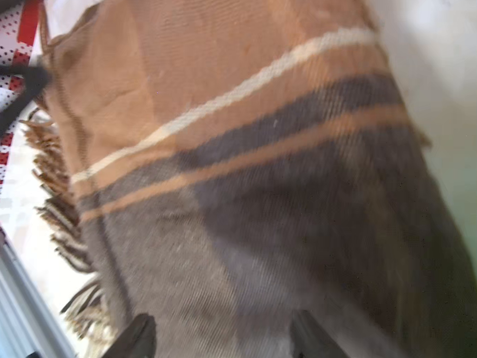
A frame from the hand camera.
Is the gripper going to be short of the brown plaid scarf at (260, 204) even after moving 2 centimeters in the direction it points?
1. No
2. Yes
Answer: 2
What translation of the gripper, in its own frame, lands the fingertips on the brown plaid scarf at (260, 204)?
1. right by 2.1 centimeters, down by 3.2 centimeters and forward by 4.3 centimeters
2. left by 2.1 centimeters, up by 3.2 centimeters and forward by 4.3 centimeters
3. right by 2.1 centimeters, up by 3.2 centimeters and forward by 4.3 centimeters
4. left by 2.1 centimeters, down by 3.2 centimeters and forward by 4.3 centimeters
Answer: 3
